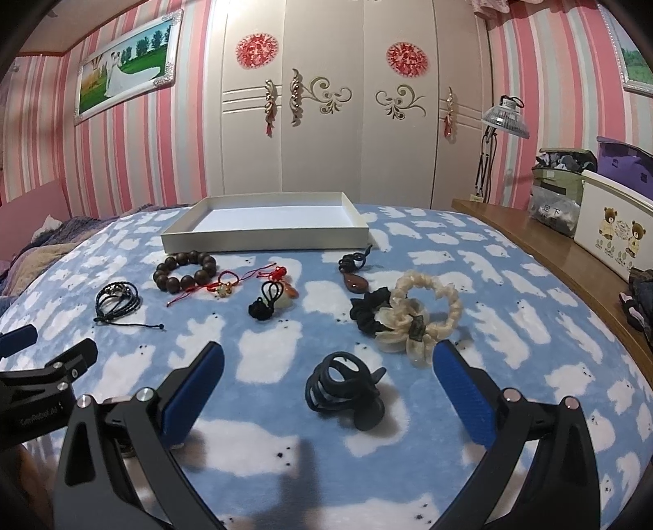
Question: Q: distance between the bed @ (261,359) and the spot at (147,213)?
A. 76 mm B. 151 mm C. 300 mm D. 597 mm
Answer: D

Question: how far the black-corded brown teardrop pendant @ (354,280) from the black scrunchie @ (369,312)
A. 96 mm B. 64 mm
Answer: B

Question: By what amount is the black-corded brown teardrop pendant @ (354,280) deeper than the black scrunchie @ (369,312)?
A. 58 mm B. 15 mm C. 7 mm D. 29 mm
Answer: A

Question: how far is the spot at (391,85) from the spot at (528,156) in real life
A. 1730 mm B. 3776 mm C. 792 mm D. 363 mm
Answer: C

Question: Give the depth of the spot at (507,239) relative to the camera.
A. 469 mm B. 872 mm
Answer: A

